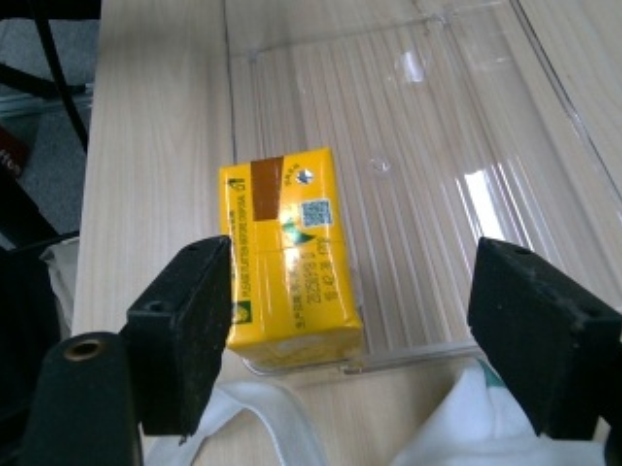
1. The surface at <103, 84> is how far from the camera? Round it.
0.33 m
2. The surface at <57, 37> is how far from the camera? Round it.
1.33 m
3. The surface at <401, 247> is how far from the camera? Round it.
0.25 m
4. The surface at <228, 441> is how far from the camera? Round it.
0.21 m
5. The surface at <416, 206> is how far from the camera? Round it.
0.26 m
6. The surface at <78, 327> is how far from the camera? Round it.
0.25 m
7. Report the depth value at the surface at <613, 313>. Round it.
0.07 m
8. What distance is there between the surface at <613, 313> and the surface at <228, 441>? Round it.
0.20 m
